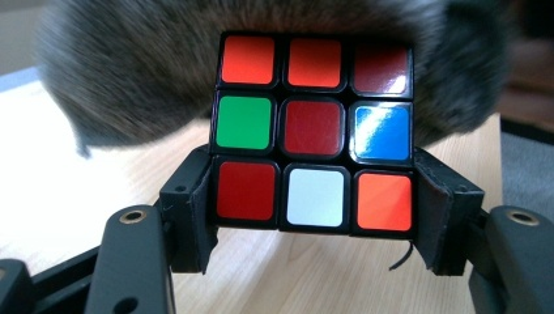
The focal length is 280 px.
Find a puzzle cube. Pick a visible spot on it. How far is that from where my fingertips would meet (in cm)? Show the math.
Where the fingertips would meet: at (300, 175), depth ≈ 11.4 cm
Puzzle cube: at (314, 131), depth ≈ 8.5 cm
Forward = object depth − fingertip depth = 8.5 − 11.4 = -2.9 cm
Right of the fingertips ≈ 0.2 cm
Down from the fingertips ≈ -1.5 cm
Distance = √(forward² + right² + down²) = √((-2.9)² + 0.2² + (-1.5)²) = 3.3 cm
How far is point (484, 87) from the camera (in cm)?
10.2
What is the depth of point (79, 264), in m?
0.064
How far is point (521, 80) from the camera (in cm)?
12.6
